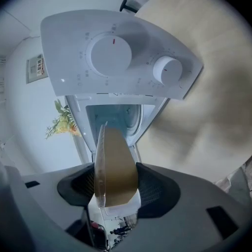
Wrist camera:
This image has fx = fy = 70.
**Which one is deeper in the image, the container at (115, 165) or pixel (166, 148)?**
Pixel (166, 148).

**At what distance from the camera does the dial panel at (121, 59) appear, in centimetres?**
5.9 centimetres.

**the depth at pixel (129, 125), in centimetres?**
39.6 centimetres.

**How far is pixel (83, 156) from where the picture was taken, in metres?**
1.549 metres.

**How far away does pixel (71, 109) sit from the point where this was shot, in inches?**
4.9 inches.

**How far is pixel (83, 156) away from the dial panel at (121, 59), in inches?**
77.7 inches.

